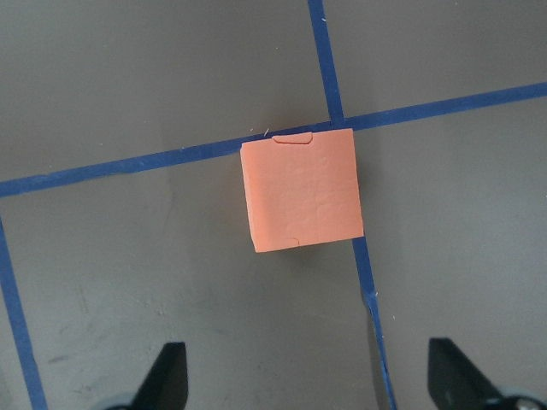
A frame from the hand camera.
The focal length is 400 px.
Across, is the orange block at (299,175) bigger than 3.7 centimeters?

Yes

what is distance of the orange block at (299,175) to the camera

212 millimeters

